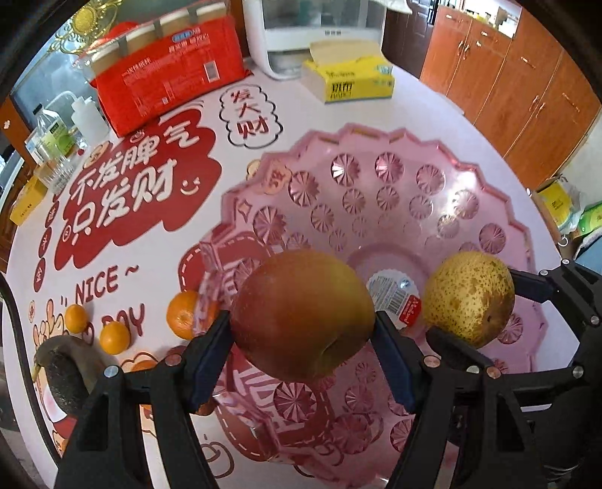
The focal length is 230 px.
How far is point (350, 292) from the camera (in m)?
0.088
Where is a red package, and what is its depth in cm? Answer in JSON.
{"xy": [165, 78], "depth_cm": 25.9}
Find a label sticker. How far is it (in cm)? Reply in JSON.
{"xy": [393, 295], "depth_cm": 18.2}
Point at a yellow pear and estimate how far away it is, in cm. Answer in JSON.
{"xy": [470, 296], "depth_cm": 10.0}
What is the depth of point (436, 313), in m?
0.119
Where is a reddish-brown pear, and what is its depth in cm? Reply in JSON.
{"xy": [301, 314], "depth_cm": 7.9}
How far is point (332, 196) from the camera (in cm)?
19.0
